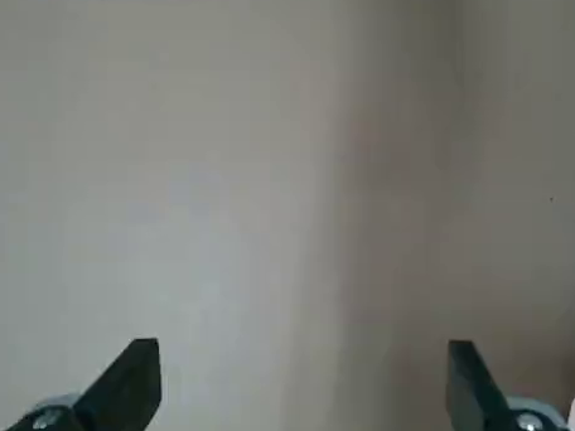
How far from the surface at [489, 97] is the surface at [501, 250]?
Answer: 18.8 cm
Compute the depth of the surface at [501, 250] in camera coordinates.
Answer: 58.3 cm
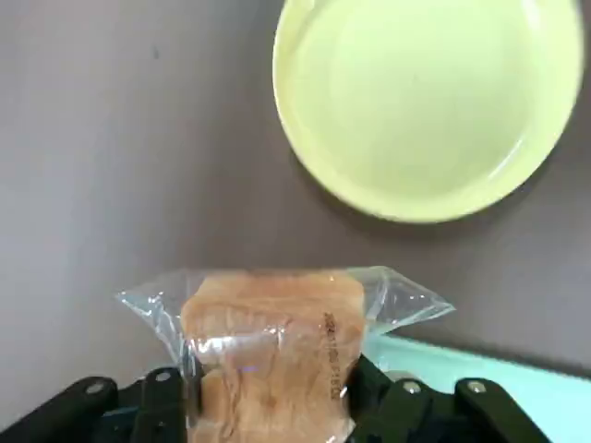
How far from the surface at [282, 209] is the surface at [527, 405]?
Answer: 22.6 cm
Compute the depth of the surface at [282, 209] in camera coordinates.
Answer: 24.5 cm
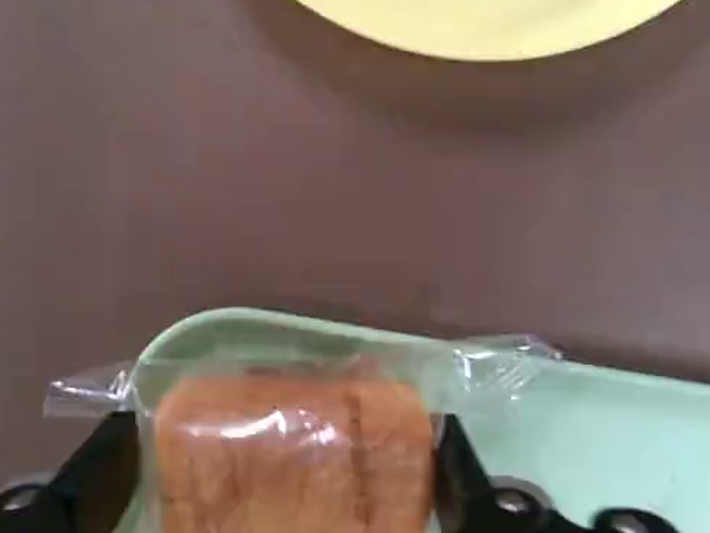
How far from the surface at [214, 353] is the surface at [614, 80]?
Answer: 15.0 cm
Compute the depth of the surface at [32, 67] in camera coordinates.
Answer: 16.2 cm
